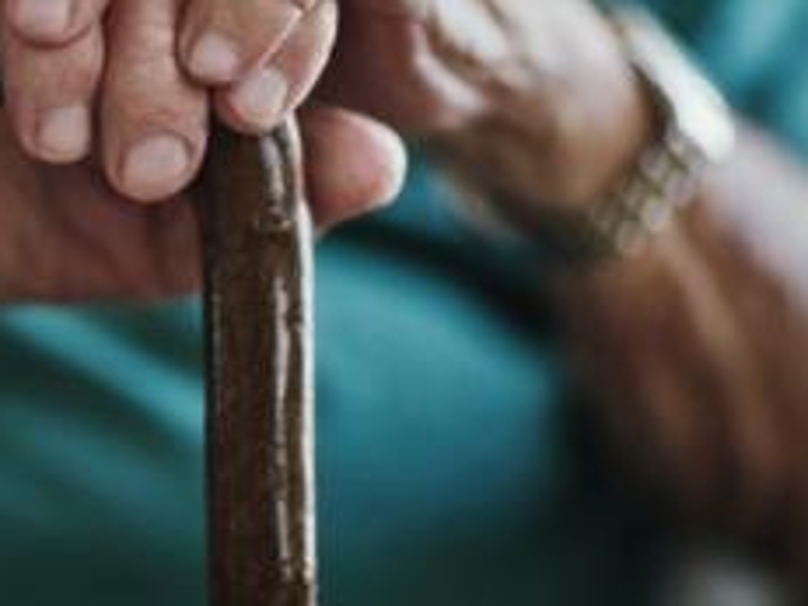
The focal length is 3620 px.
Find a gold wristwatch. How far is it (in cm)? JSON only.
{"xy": [659, 159], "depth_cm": 84.4}
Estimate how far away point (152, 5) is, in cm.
63.5
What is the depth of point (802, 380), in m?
0.908
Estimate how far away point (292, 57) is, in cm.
63.7
